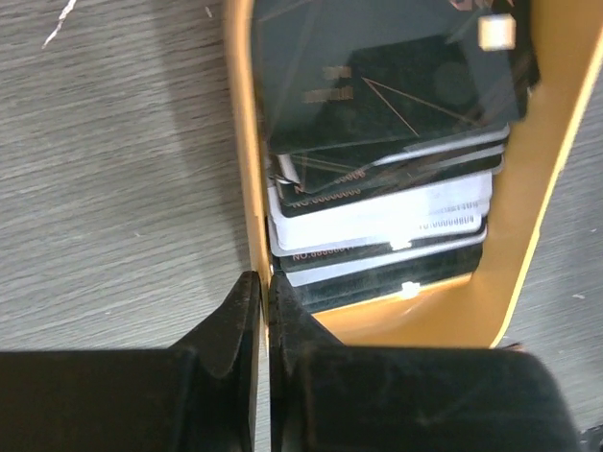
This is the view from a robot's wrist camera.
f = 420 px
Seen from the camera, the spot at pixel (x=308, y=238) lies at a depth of 5.8 inches.
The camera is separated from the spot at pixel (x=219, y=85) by 5.5 inches.
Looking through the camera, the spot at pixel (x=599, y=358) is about 12.2 inches away.
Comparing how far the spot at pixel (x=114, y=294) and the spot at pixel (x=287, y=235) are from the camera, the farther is the spot at pixel (x=114, y=294).
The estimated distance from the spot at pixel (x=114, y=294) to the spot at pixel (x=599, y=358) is 12.9 inches.
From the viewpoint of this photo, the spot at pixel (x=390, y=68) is 4.8 inches away.
